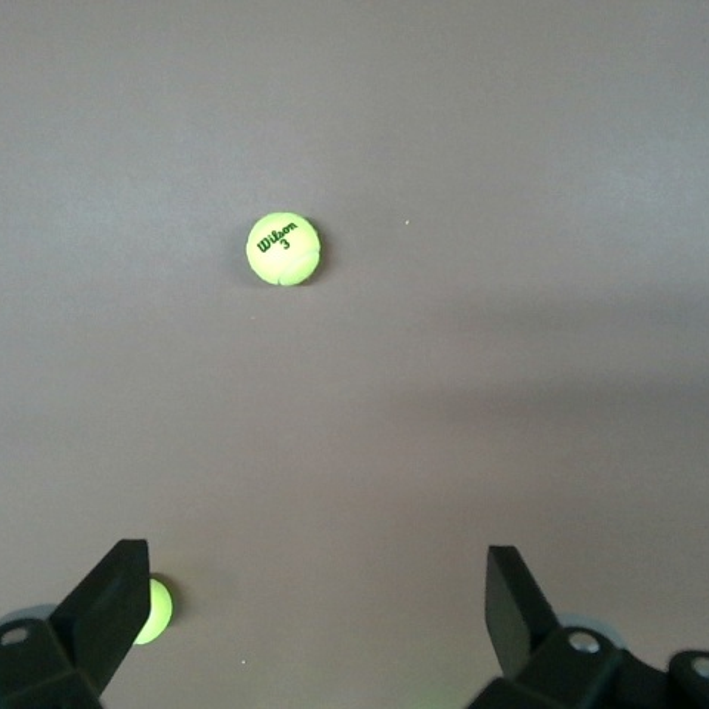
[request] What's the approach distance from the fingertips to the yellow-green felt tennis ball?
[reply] 36.3 cm
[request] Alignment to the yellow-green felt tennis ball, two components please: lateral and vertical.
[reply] 5.4 cm left and 13.2 cm up
